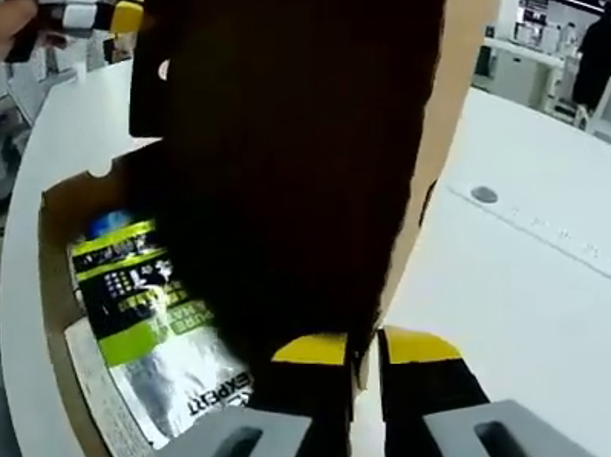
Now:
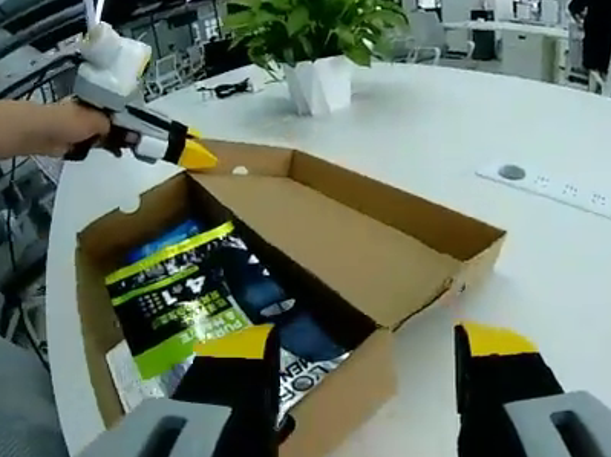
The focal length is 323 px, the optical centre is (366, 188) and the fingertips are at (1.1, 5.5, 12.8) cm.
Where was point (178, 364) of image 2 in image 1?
[146, 353]
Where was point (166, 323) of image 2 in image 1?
[134, 306]
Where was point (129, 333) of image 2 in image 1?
[93, 313]
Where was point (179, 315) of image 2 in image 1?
[148, 300]
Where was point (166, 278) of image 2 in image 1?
[135, 257]
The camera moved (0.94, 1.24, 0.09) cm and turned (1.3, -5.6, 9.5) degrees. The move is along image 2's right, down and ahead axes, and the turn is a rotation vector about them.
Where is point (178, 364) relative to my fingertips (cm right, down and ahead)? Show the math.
Match in image 1: (146, 353)
Lens distortion: too large to triangulate
Estimated depth ≈ 13.8 cm
Right of the camera ≈ -10.5 cm
Down from the camera ≈ 9.9 cm
From the fingertips = (right, down, depth) - fingertips = (-10.5, 9.9, 13.8) - (1.1, 5.5, 12.8) = (-11.6, 4.4, 1.0) cm
Would closing now pinch that exact spot? no
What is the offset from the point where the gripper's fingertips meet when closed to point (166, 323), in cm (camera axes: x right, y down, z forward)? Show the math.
Match in image 1: (134, 306)
Lens distortion: too large to triangulate
Estimated depth ≈ 15.8 cm
Right of the camera ≈ -12.4 cm
Down from the camera ≈ 8.3 cm
From the fingertips = (right, down, depth) - fingertips = (-12.4, 8.3, 15.8) - (1.1, 5.5, 12.8) = (-13.5, 2.8, 3.0) cm
Would closing now pinch that exact spot? no
